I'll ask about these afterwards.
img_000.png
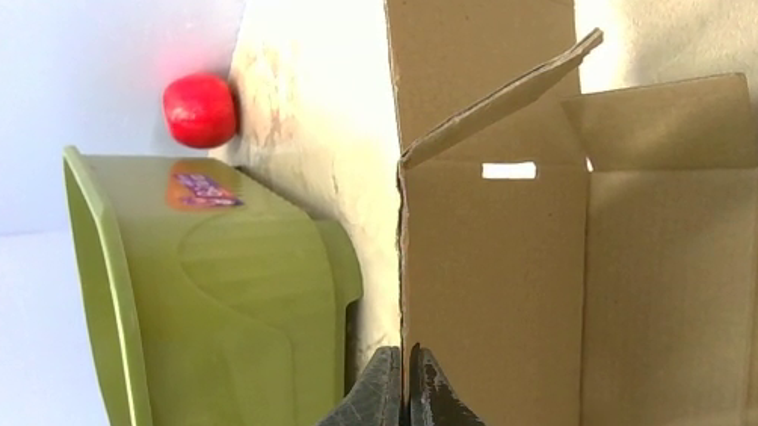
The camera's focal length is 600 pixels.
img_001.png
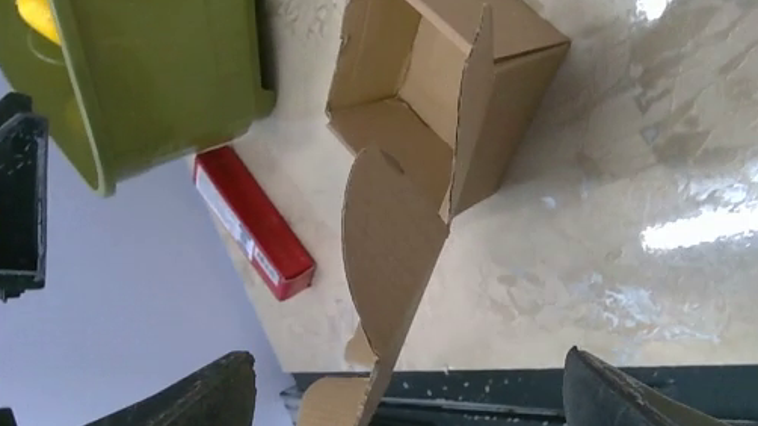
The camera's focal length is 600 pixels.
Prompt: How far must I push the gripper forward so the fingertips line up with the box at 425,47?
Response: That'd be 27.4 centimetres.

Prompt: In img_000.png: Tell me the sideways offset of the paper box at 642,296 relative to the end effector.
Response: 8.6 centimetres to the right or so.

